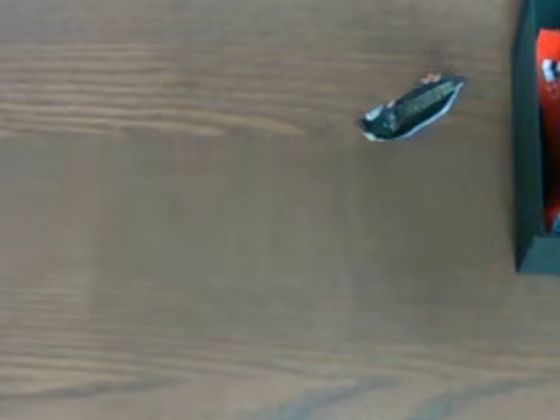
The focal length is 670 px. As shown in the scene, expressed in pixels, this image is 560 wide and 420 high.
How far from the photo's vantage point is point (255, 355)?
45.4cm

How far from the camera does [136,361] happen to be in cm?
47.0

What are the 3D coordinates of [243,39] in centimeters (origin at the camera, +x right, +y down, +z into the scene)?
(-2.5, -13.2, 54.6)

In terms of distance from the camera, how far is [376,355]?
438mm

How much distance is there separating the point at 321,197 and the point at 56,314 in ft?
0.644

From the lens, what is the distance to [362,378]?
0.434m

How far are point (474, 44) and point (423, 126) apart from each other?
0.083 meters

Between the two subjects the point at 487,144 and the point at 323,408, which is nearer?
the point at 323,408

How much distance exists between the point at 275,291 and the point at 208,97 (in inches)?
6.42

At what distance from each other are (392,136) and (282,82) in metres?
0.100

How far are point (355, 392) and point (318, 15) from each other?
0.295 metres

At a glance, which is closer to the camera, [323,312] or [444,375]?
[444,375]

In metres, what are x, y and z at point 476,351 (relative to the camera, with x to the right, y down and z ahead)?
(0.130, 0.094, 0.424)

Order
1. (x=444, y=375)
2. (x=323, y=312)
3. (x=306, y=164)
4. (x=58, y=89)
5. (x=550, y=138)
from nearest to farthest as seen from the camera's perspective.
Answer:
(x=550, y=138), (x=444, y=375), (x=323, y=312), (x=306, y=164), (x=58, y=89)

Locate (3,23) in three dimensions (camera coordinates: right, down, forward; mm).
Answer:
(-211, -146, 591)

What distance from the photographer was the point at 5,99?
0.565 metres

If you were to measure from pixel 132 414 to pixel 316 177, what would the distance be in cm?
20.2

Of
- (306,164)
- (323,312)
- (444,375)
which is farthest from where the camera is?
(306,164)

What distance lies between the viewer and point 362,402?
1.406ft

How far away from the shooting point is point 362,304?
1.482 feet

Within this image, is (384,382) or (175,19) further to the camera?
(175,19)

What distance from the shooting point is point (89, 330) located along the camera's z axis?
1.588ft

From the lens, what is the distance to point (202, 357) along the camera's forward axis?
0.461 meters
